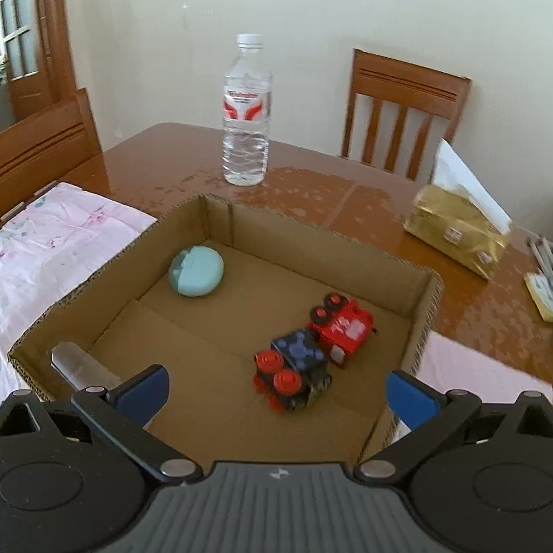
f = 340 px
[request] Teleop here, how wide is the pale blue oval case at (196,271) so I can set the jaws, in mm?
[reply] Around 53 mm.
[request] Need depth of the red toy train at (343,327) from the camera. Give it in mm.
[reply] Around 261 mm.
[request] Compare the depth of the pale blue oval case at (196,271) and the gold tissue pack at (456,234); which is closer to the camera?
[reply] The pale blue oval case.
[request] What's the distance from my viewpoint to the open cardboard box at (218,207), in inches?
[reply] Around 13.1 in.
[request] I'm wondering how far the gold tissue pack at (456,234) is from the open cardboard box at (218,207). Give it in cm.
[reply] Around 27.6 cm.
